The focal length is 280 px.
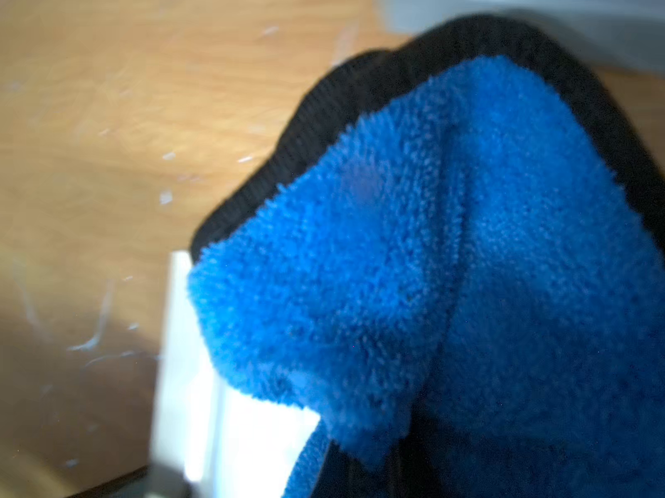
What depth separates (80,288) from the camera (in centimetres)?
18.2

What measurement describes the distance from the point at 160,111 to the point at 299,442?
0.171 m

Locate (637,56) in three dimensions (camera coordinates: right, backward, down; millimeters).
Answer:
(88, -73, -52)

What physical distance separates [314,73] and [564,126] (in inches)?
3.84

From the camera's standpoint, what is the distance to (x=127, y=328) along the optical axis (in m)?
0.165

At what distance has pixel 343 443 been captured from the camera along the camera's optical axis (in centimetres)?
6.4

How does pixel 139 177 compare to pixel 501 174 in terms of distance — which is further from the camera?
pixel 139 177

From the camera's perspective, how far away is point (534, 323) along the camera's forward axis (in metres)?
0.072

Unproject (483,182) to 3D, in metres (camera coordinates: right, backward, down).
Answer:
(0.042, -0.073, -0.017)

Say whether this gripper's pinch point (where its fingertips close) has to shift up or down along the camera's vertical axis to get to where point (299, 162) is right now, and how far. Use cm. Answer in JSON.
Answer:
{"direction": "up", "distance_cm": 7.3}

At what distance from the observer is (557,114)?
2.85 inches

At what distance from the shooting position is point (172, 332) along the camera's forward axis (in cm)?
14.9

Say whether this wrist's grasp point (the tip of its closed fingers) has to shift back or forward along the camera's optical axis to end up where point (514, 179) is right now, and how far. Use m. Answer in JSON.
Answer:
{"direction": "back", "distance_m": 0.022}

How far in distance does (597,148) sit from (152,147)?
0.645 feet

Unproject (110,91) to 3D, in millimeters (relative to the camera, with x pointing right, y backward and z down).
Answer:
(-130, -178, -87)

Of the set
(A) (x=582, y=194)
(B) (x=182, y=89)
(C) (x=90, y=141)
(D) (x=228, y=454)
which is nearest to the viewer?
(A) (x=582, y=194)

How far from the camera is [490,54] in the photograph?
0.244 ft

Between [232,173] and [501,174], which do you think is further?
[232,173]

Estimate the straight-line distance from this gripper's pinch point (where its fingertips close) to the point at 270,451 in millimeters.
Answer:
56

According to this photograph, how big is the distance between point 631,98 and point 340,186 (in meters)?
0.088

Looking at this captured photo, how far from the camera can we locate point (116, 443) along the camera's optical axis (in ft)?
0.547

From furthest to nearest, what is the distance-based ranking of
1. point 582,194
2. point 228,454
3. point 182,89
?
point 182,89
point 228,454
point 582,194

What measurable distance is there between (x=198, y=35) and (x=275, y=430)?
0.600 ft

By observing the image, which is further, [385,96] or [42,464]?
[42,464]

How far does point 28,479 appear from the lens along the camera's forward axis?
197mm

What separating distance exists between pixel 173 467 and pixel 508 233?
0.169 meters

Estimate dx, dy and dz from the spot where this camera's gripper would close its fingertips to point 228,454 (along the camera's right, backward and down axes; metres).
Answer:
(-0.059, -0.036, 0.035)
